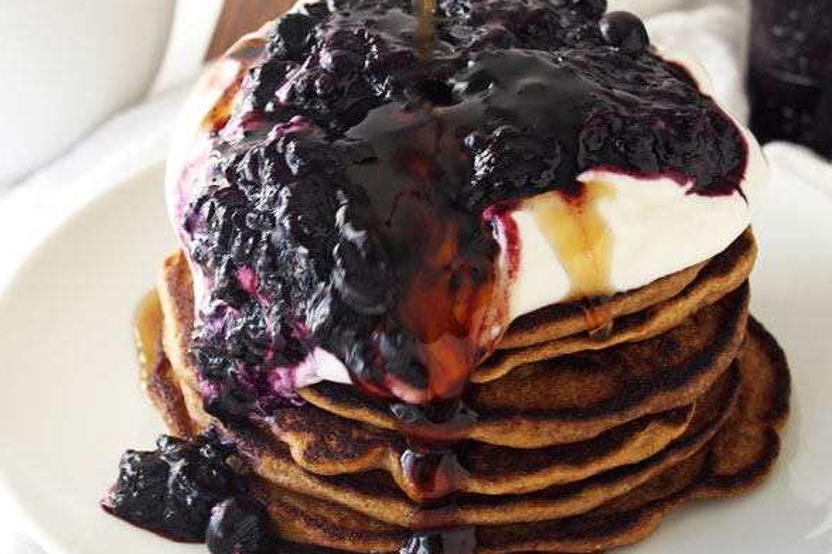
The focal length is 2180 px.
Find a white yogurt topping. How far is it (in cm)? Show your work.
Pixel: (539, 269)
Edges: (166, 180), (743, 231)
Size in pixels = sqrt((743 - 166)^2 + (231 - 180)^2) = 579 px
Real size ≈ 10.0 cm
Depth = focal length * real size / size in pixels = 2180 * 10.0 / 579 = 37.7 cm
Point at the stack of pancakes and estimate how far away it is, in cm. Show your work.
Pixel: (521, 423)
Edges: (176, 434), (787, 389)
Size in pixels = sqrt((787 - 176)^2 + (434 - 389)^2) = 613 px
Real size ≈ 10.8 cm
Depth = focal length * real size / size in pixels = 2180 * 10.8 / 613 = 38.4 cm
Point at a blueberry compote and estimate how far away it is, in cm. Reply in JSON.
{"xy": [399, 252], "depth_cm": 36.3}
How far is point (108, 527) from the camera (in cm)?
38.9
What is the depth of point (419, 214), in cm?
36.5
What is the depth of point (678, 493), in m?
0.392
